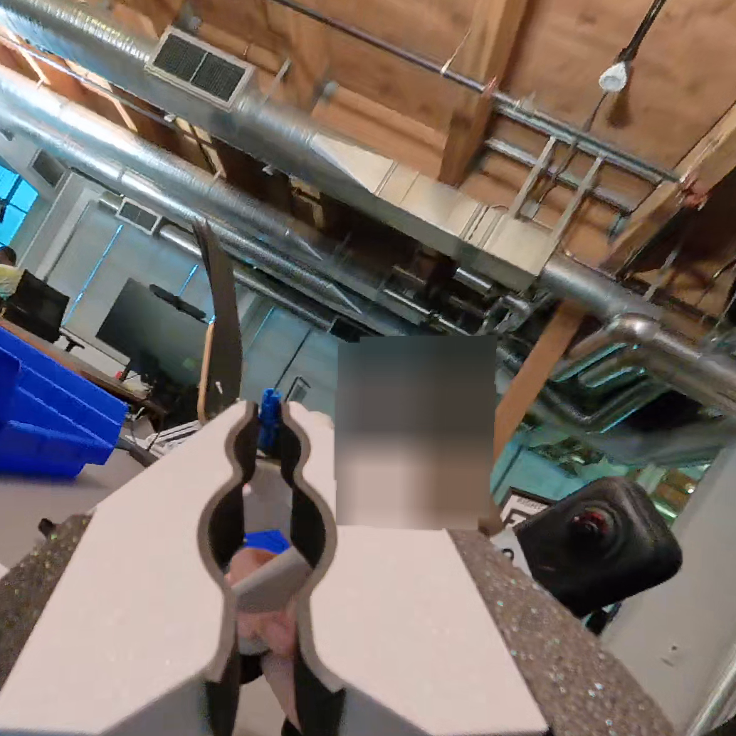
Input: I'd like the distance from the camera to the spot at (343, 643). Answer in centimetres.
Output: 7.0 cm
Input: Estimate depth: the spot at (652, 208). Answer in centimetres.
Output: 364.8 cm
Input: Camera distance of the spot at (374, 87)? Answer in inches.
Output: 178.1 in
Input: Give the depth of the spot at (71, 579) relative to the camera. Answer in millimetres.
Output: 73 mm
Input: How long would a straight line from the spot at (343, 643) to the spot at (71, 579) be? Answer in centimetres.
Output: 4.0 cm
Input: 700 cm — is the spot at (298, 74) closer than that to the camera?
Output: Yes
